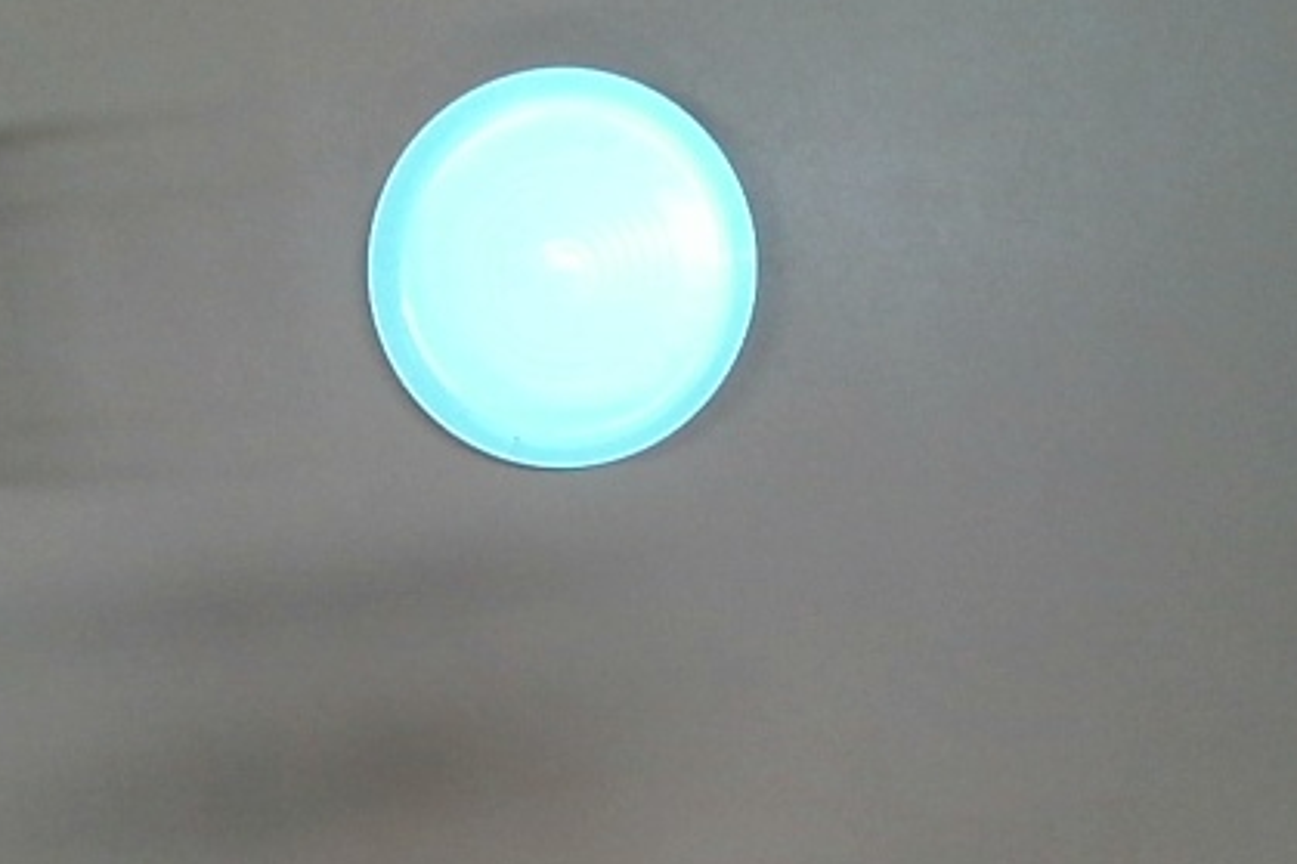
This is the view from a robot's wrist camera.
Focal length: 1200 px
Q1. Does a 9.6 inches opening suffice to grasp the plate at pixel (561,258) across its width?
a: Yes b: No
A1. a

